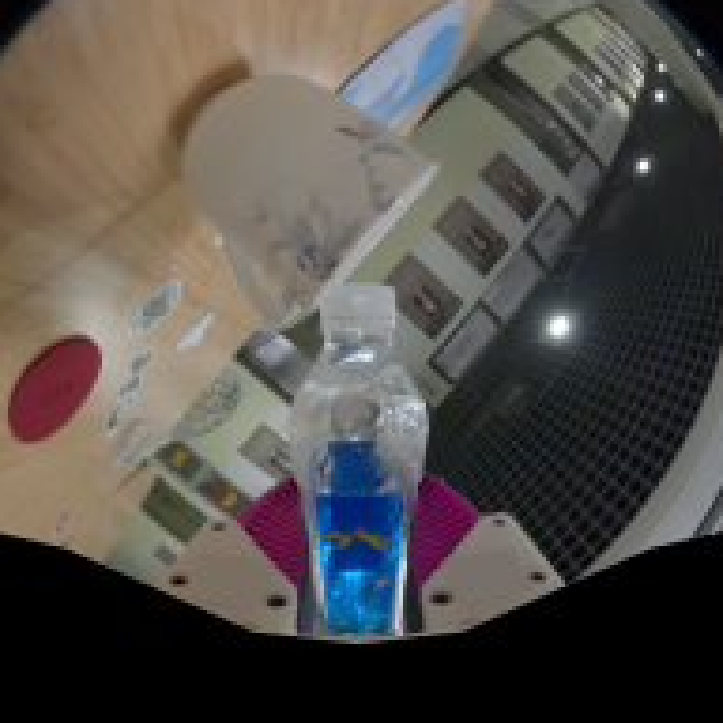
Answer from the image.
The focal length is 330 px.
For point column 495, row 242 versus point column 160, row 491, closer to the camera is point column 495, row 242.
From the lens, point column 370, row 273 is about 3.46 m away.
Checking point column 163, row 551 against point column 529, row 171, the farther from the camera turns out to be point column 163, row 551.
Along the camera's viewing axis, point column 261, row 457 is 3.84 m out.
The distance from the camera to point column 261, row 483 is 3.94 m.
